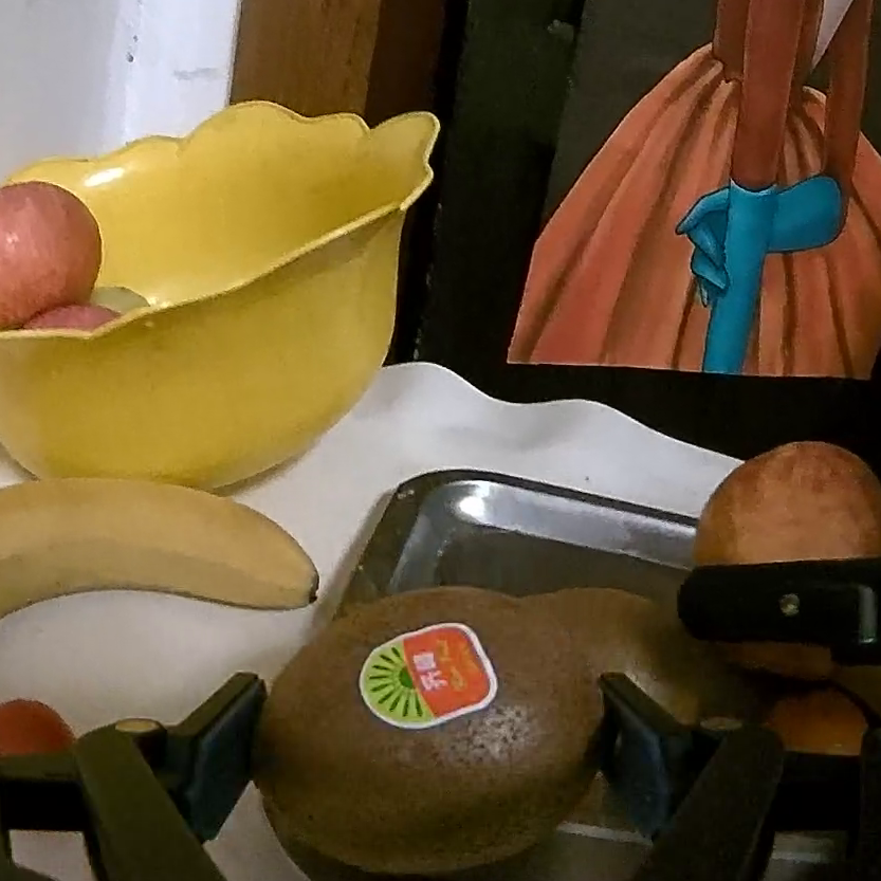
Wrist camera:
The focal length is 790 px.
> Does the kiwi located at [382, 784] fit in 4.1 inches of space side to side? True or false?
true
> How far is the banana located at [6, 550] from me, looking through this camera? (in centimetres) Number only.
20.0
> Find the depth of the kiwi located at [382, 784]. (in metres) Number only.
0.114
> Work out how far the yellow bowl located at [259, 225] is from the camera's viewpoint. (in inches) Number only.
13.6
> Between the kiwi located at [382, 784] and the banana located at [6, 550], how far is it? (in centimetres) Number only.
14.5
